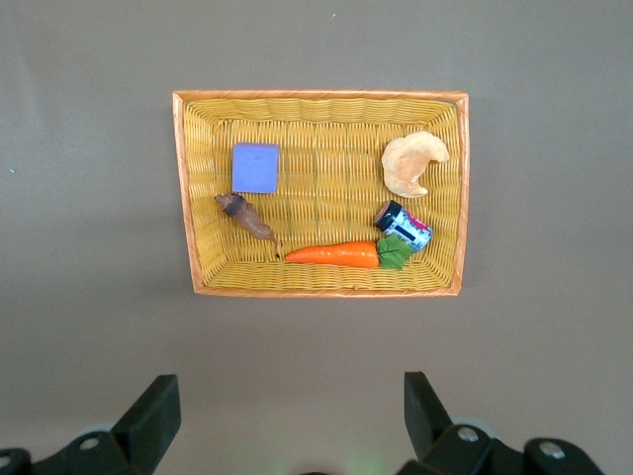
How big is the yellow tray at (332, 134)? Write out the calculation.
Physical span ≈ 39.4 cm
Edges: (182, 193), (468, 193)
Span in the image = 468 - 182 = 286 px
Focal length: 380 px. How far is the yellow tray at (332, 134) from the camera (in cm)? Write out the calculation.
Distance from the camera = focal length · physical span / span in the image = 380 · 39.4 / 286 = 52.3 cm
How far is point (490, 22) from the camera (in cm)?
54.1
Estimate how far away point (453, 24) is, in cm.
54.2
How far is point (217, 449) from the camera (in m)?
0.68
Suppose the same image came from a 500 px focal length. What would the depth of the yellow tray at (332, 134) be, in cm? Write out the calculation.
Distance from the camera = focal length · physical span / span in the image = 500 · 39.4 / 286 = 68.9 cm
